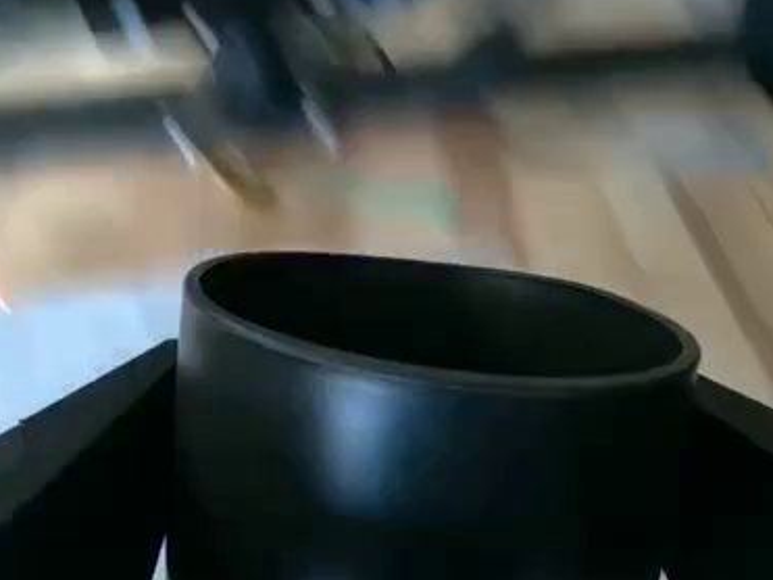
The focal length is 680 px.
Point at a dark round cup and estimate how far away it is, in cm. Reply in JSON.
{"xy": [432, 409], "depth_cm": 6.5}
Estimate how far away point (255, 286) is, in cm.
11.2
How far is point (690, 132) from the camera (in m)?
0.470
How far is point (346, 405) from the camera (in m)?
0.067
